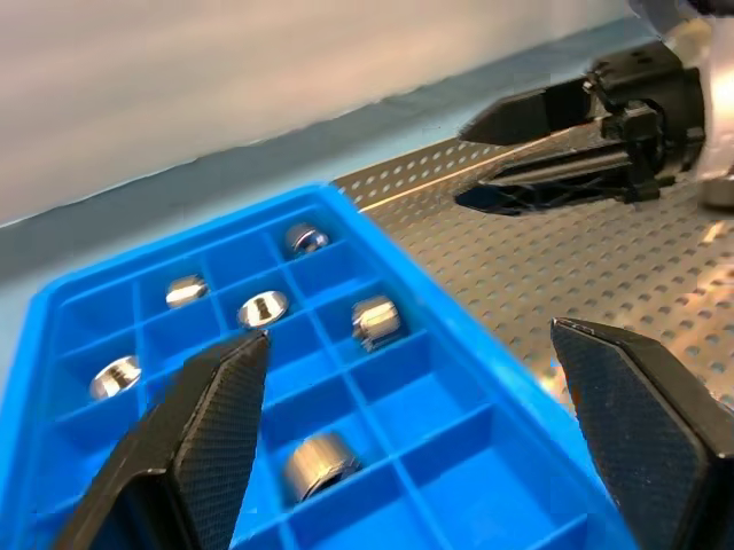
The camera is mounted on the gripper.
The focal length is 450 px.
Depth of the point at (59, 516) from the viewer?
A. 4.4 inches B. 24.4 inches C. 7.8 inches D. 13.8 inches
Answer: C
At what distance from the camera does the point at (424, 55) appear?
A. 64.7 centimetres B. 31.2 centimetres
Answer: A
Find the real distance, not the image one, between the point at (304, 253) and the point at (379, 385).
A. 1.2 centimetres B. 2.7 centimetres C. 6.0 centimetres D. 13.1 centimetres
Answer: D
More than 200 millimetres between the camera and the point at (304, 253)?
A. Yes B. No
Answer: A
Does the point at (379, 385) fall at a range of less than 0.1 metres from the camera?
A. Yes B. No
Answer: B
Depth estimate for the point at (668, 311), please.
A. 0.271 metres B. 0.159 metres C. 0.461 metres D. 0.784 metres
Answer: A
